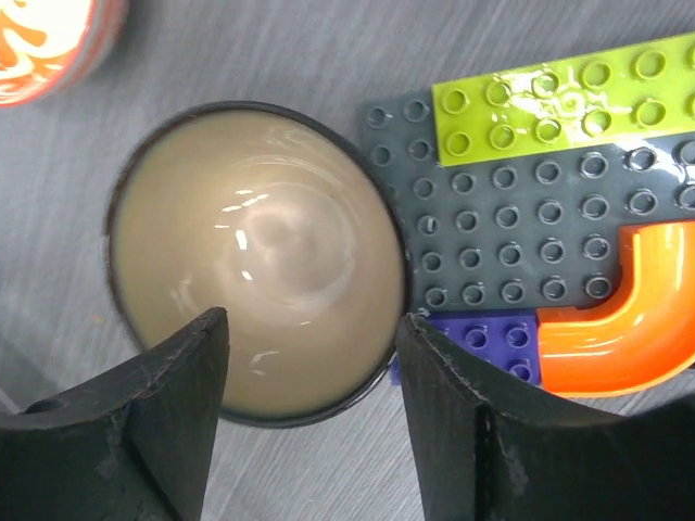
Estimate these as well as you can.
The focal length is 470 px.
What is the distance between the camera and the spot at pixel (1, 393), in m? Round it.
approximately 0.31 meters

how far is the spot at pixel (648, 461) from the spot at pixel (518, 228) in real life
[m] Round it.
approximately 0.16 meters

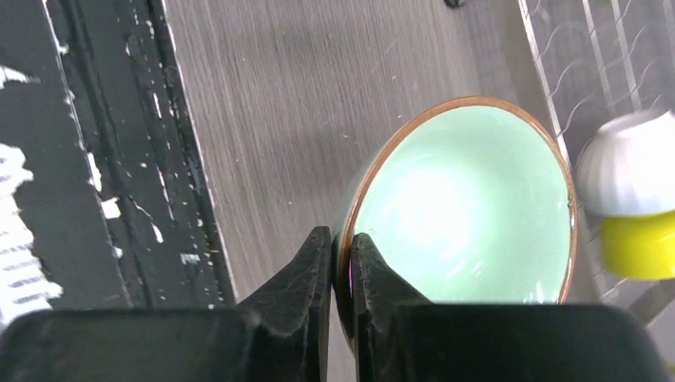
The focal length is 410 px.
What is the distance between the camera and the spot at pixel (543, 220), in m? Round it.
approximately 0.18 meters

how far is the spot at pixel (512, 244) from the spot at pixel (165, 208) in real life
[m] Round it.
approximately 0.23 meters

